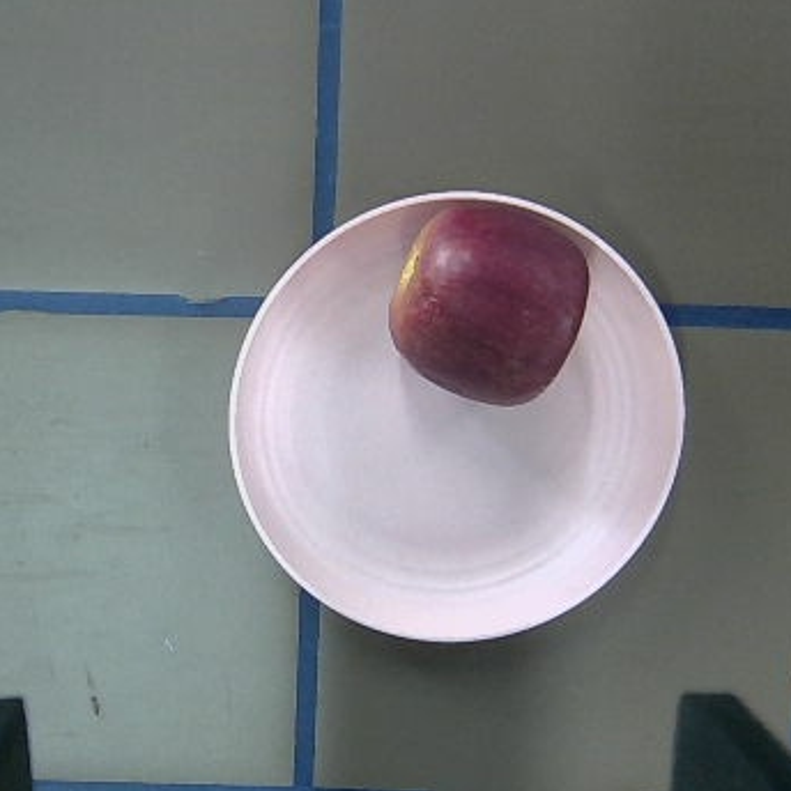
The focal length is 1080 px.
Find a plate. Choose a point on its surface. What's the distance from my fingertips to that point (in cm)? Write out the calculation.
Where the fingertips would meet: pixel (349, 725), depth: about 15.9 cm
Plate: pixel (440, 516), depth: about 49.5 cm
Forward = object depth - fingertip depth = 49.5 - 15.9 = 33.6 cm
Right of the fingertips: about 6.6 cm
Down from the fingertips: about -1.5 cm
Total distance = sqrt(forward^2 + right^2 + down^2) = sqrt(33.6^2 + 6.6^2 + (-1.5)^2) = 34.3 cm
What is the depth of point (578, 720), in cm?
52.0
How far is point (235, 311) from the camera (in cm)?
48.8
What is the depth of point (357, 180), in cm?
47.7
